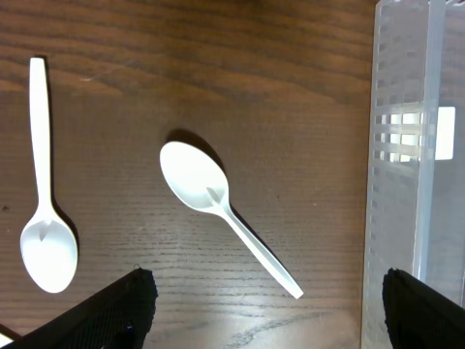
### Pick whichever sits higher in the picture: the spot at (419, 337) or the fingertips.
The fingertips.

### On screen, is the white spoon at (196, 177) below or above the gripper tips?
Above.

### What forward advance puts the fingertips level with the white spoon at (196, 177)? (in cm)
About 13.9 centimetres.

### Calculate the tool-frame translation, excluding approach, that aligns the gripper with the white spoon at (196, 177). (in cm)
Left by 5.1 centimetres, then down by 3.3 centimetres.

